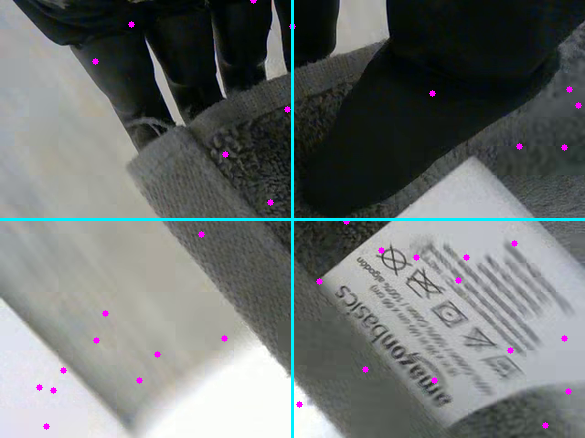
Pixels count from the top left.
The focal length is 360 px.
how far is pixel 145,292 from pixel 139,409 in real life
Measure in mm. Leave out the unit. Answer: 201
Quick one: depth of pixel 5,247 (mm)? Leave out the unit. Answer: 520
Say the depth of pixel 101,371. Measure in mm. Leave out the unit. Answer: 579
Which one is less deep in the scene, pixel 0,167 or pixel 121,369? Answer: pixel 0,167
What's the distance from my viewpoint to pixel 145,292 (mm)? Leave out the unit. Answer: 574
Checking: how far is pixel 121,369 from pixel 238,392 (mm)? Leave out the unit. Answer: 223
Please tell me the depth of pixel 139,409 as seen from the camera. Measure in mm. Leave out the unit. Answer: 593
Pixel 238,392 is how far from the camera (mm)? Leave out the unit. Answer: 499
